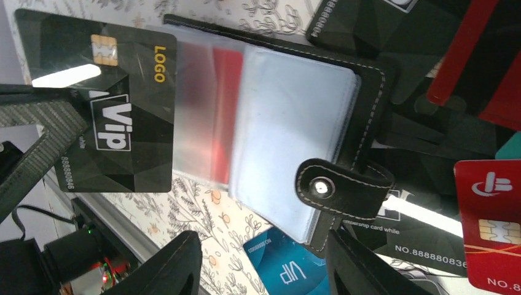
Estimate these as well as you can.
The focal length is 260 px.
<question>Which way, right or left in the image, would the large blue VIP card near <292, 270> be shoved if the black VIP card near <111, 61> were pushed straight into it?
[A] right [B] left</question>
<answer>[A] right</answer>
<question>Suppose I rotate this shot 90° counterclockwise to make it portrait. Will the black VIP card near <111, 61> sit higher or lower in the frame than the large blue VIP card near <292, 270>?
[A] higher [B] lower</question>
<answer>[B] lower</answer>
<question>Suppose you tipped the photo onto its side so its top edge faced right. Which of the red VIP card near <487, 178> or the black VIP card near <111, 61> would sit nearer the right edge?
[A] the red VIP card [B] the black VIP card</question>
<answer>[B] the black VIP card</answer>
<question>To move the red VIP card near <487, 178> toward the frame edge it is already nearest, should the wrist yaw left or right?
[A] right [B] left</question>
<answer>[B] left</answer>
<question>If you covered the right half of this photo with your hand, would most of the red VIP card near <487, 178> still be visible?
[A] yes [B] no</question>
<answer>[B] no</answer>
<question>If a depth cutoff kept only the closer of the black VIP card near <111, 61> and the large blue VIP card near <292, 270>, would the black VIP card near <111, 61> be cut out?
[A] yes [B] no</question>
<answer>[B] no</answer>
